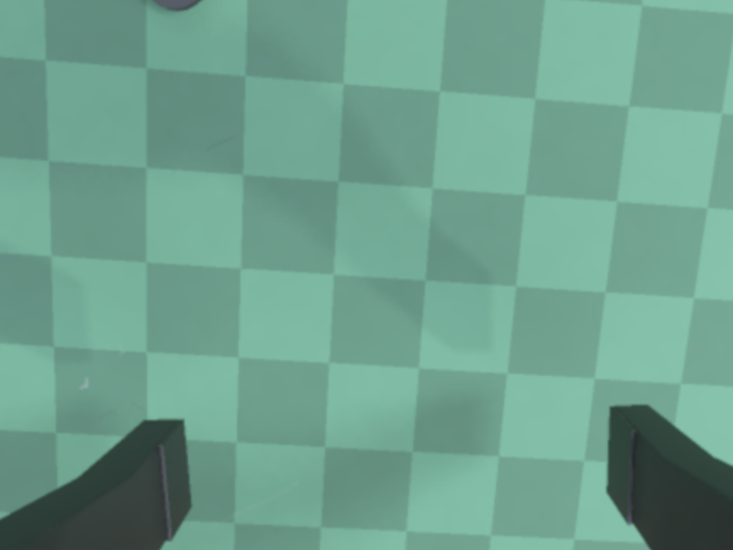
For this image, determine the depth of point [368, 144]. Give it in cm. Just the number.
17.9
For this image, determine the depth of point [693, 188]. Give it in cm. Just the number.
17.7
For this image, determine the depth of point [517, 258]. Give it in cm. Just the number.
18.2
